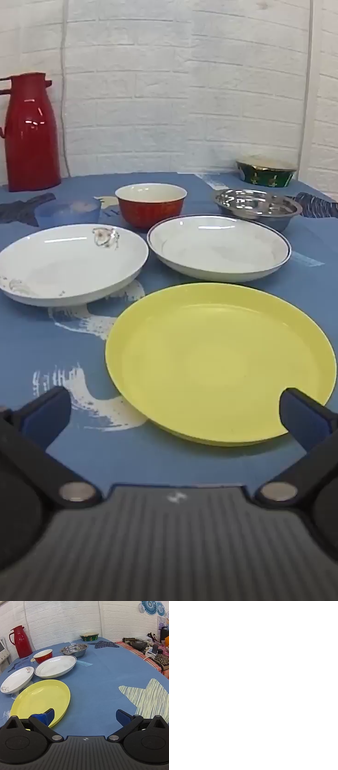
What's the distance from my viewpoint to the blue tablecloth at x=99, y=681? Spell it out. twenty-nine centimetres
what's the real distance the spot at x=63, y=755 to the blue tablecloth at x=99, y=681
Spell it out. twenty-six centimetres
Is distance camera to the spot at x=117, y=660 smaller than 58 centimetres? yes
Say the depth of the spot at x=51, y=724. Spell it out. eighteen centimetres
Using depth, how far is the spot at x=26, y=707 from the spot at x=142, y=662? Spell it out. forty-six centimetres
